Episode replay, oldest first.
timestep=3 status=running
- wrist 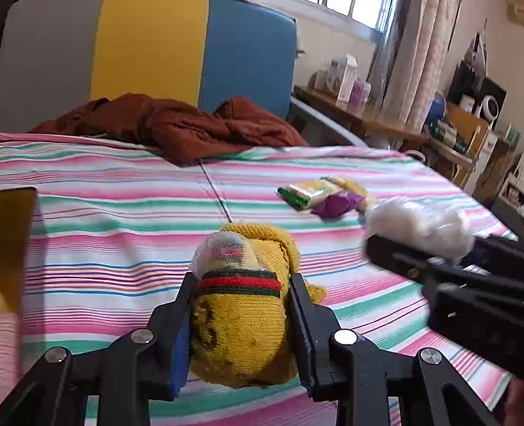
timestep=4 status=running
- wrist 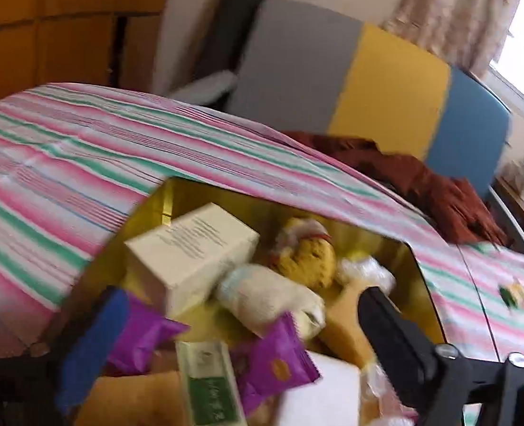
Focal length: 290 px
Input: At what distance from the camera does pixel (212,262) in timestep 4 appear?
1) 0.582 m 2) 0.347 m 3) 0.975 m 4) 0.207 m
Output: 4)
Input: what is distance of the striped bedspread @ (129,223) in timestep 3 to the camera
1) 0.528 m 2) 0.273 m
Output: 2)
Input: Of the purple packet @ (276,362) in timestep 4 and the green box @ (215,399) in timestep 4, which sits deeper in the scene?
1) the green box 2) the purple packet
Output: 2)
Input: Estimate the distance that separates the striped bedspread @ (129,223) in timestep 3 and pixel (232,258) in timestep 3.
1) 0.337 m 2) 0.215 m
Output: 2)
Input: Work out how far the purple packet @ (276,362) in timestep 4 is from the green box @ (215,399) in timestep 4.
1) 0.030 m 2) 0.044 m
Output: 2)
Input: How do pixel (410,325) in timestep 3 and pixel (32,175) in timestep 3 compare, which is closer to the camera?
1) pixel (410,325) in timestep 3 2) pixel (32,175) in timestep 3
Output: 1)
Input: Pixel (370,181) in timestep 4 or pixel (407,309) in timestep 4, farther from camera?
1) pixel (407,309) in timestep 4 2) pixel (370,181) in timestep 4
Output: 2)
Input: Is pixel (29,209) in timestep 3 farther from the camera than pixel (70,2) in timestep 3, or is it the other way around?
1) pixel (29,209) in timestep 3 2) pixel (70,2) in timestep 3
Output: 2)
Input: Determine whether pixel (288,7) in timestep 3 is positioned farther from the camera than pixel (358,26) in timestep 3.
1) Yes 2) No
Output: 2)
